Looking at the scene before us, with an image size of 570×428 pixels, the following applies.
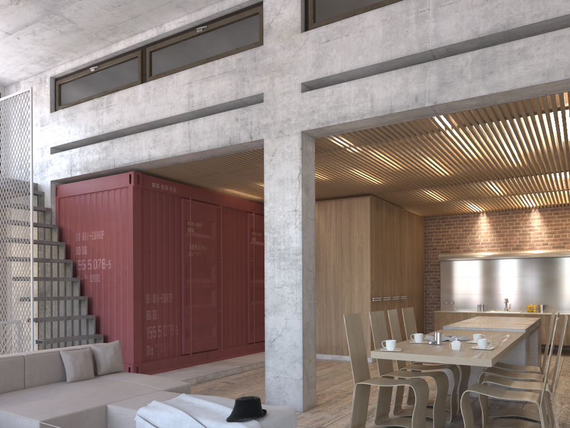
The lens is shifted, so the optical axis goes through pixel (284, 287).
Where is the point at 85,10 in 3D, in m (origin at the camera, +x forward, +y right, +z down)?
(6.46, -2.64, -3.67)

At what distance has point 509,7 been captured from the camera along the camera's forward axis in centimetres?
449

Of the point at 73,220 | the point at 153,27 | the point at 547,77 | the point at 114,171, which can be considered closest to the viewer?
the point at 547,77

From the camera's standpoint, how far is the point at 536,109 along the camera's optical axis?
5002 millimetres

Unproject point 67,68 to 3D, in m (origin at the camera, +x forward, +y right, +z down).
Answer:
(7.94, -3.53, -3.56)

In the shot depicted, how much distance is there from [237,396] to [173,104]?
4072mm

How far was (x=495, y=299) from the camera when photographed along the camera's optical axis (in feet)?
37.7

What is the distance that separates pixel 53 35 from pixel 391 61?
16.6 ft

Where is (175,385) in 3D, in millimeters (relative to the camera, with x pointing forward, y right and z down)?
(5001, -1121, 1006)

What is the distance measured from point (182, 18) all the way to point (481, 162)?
15.5ft

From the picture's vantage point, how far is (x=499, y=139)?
19.8 ft

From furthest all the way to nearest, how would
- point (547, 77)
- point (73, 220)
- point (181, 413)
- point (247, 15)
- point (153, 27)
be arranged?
point (73, 220) → point (153, 27) → point (247, 15) → point (547, 77) → point (181, 413)

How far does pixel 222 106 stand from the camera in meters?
6.36

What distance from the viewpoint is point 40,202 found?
8333mm

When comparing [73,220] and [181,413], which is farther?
[73,220]

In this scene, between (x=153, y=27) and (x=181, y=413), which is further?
(x=153, y=27)

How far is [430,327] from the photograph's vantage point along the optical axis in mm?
12714

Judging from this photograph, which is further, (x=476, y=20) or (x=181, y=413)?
(x=476, y=20)

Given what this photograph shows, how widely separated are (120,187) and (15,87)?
10.9 ft

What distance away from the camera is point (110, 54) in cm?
741

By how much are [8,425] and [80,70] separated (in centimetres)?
618

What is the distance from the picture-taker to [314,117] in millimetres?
5564

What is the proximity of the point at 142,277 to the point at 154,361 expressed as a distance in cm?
133
